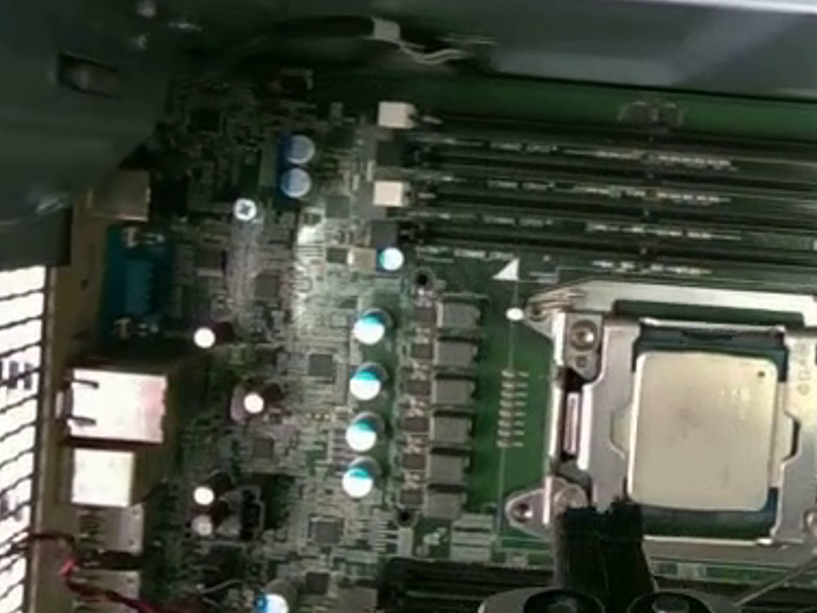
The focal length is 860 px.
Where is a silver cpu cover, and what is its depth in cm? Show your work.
Location: (728, 427)
Opposite edges: (687, 558), (711, 290)
Apparent span = √((711 - 687)² + (558 - 290)²) = 269 px
Actual span ≈ 7.4 cm
Depth = focal length × actual span / apparent span = 860 × 7.4 / 269 = 23.7 cm
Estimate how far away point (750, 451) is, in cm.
23.0
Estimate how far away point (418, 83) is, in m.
0.24
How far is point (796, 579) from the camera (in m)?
0.24
